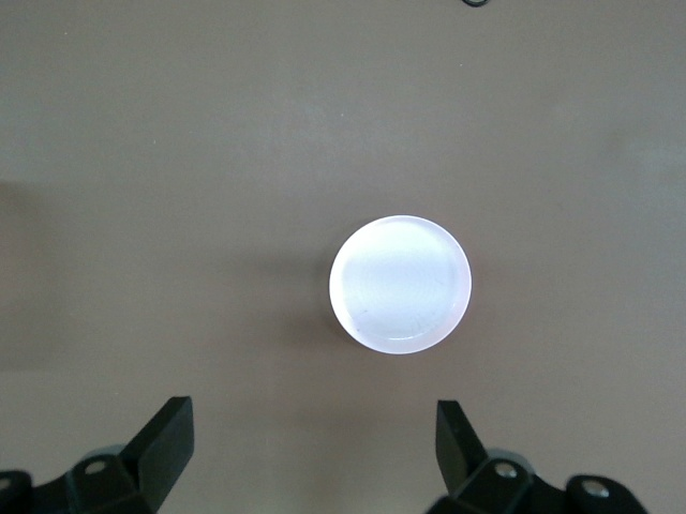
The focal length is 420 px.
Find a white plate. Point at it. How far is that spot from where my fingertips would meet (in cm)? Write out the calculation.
Where the fingertips would meet: at (318, 409), depth ≈ 16.4 cm
White plate: at (401, 277), depth ≈ 55.3 cm
Forward = object depth - fingertip depth = 55.3 - 16.4 = 38.9 cm
Right of the fingertips ≈ 8.5 cm
Down from the fingertips ≈ -3.4 cm
Total distance = sqrt(forward^2 + right^2 + down^2) = sqrt(38.9^2 + 8.5^2 + (-3.4)^2) = 40.0 cm
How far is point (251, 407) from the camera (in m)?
0.583
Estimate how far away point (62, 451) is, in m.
0.589
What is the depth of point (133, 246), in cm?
54.5
